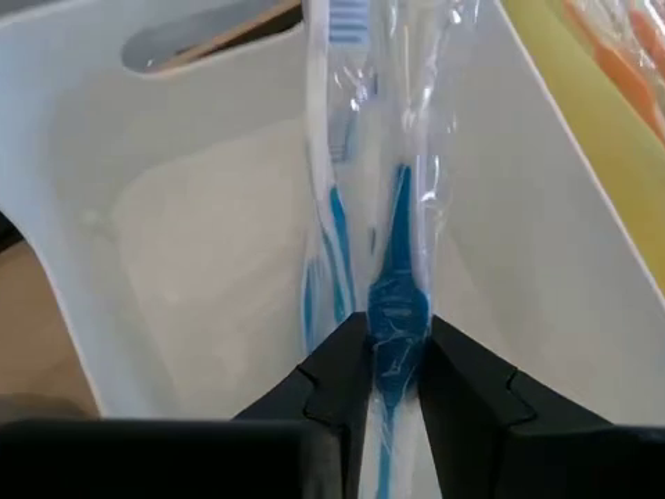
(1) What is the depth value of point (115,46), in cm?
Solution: Somewhere near 11.8 cm.
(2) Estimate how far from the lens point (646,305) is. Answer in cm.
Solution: Approximately 11.2 cm.
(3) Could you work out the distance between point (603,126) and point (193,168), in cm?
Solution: It's about 15.1 cm.
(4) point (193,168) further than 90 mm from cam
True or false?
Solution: True.
